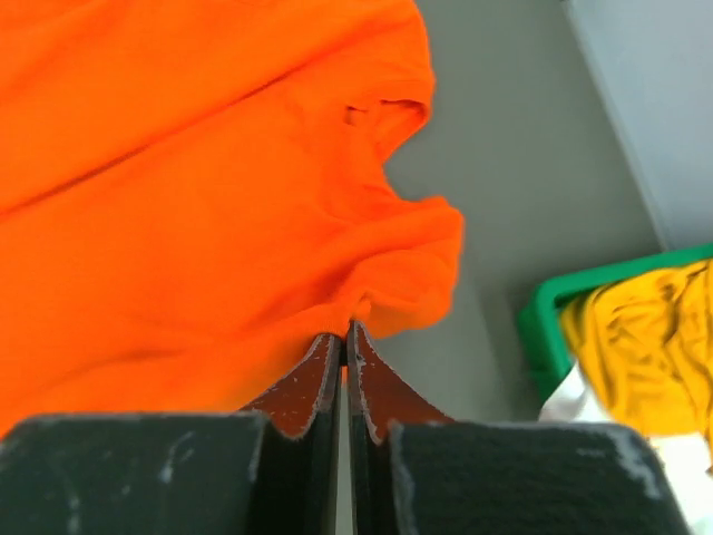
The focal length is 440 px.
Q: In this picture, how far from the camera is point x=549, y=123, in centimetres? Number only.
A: 41.0
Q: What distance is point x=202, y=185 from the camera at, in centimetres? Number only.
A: 29.1
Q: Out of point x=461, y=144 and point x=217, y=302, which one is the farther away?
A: point x=461, y=144
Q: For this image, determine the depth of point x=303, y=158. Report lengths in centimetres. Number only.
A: 30.7
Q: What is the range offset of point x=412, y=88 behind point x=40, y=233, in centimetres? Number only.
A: 7.6
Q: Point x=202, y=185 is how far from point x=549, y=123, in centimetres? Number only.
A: 32.1
